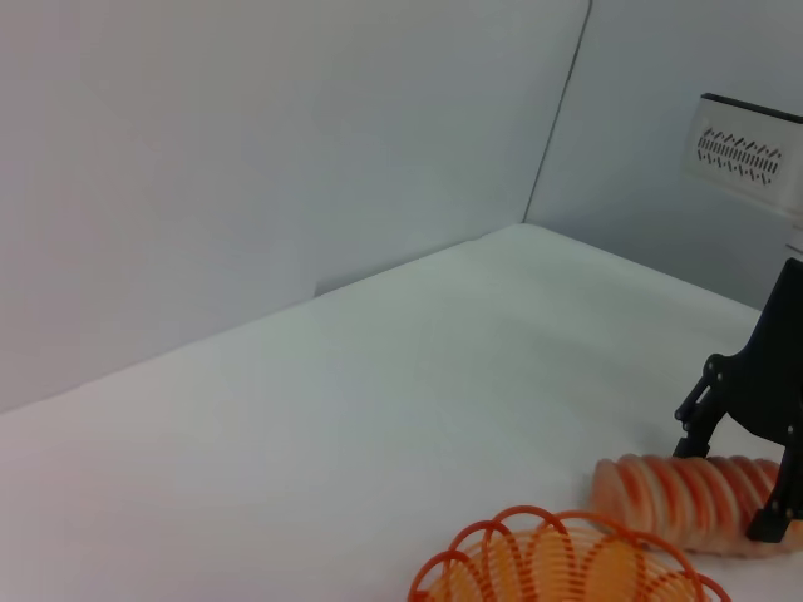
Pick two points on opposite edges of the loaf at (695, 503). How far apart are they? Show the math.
True size ≈ 5.1 cm
Opposite edges: (694, 552), (696, 458)
Size in the image = √((696 − 694)² + (552 − 458)²) = 94 px
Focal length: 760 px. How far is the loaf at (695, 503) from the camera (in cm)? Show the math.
Distance from the camera = focal length × true size ÷ size in the image = 760 × 5.1 ÷ 94 = 41.2 cm
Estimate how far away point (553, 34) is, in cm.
76.9
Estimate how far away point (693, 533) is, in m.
0.41
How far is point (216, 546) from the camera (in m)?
0.37
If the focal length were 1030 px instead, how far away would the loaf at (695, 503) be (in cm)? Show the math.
Distance from the camera = focal length × true size ÷ size in the image = 1030 × 5.1 ÷ 94 = 55.9 cm
